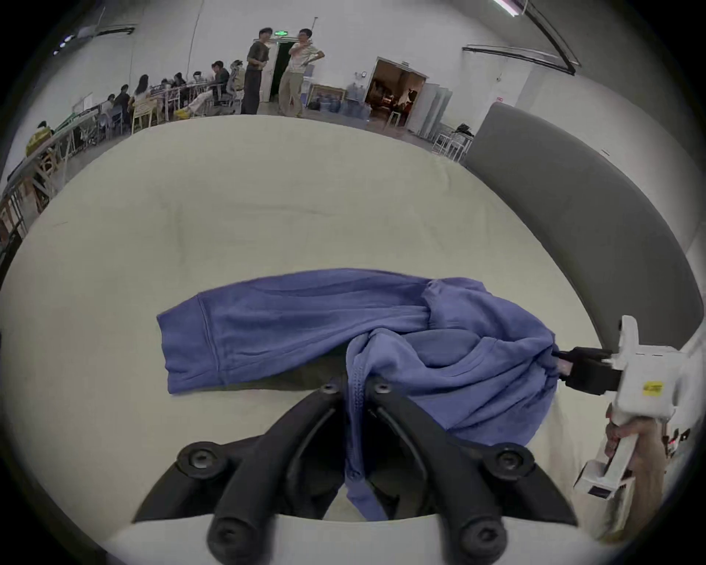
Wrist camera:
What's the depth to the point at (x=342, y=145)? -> I'd say 59.5 centimetres.
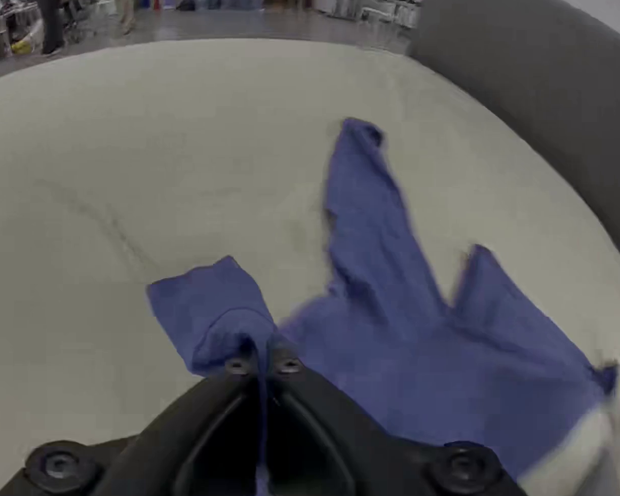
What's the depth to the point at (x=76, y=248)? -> I'd say 25.7 centimetres.
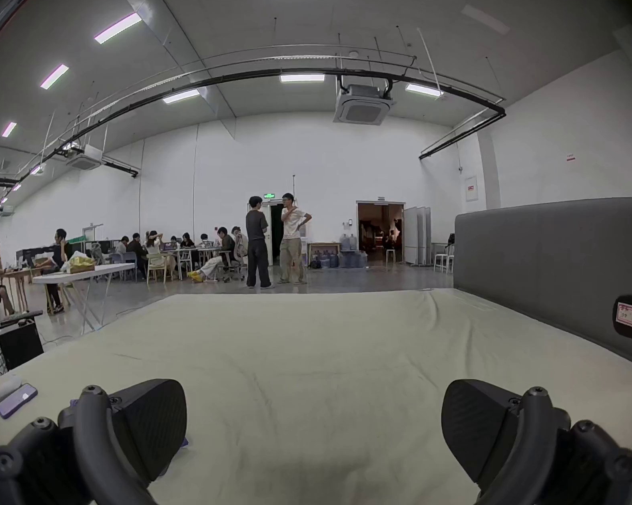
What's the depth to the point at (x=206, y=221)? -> I'd say 700.8 centimetres.
